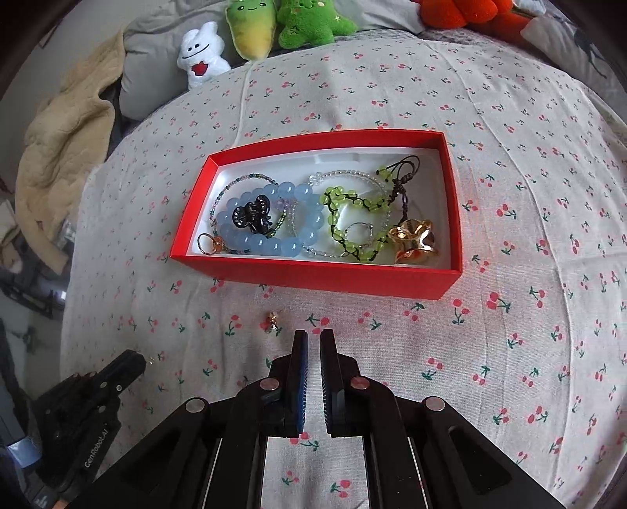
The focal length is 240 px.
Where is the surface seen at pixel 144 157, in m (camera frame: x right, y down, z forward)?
(-0.305, -0.211, 0.312)

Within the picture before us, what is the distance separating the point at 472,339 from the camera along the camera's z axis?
12.0 centimetres

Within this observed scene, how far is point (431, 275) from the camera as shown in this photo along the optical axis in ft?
0.325

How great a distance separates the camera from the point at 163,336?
0.594 ft

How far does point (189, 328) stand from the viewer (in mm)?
179

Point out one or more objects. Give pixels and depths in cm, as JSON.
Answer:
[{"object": "cherry-print cloth", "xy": [510, 352], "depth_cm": 10.7}]

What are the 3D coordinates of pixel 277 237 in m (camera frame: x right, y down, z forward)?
(-0.023, -0.024, 0.149)

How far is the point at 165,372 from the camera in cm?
16.9

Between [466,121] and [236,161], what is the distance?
0.238 metres

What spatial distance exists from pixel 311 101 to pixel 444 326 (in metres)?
0.269

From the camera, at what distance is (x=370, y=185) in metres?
0.141

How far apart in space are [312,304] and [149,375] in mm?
169

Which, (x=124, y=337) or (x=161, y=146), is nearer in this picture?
(x=124, y=337)

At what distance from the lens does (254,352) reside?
0.158 meters

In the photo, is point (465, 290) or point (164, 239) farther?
point (164, 239)

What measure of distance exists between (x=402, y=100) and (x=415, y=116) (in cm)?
3.3

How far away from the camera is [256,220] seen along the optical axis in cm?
14.2

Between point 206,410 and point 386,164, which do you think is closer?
point 206,410
